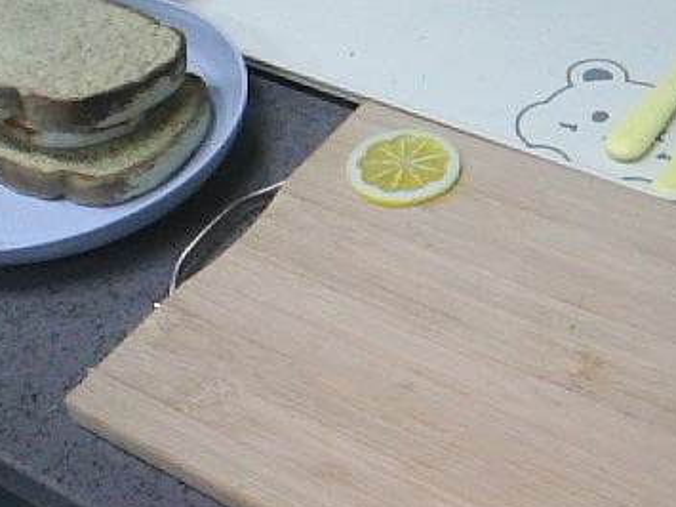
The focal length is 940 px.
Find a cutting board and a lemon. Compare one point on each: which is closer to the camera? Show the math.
Cutting board: at (427, 389), depth ≈ 39.1 cm
Lemon: at (398, 166), depth ≈ 47.5 cm
Compare the depths: 39.1 < 47.5
Closer to the camera: cutting board
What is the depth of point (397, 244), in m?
0.446
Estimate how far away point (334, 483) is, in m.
0.366
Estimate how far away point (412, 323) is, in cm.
41.4
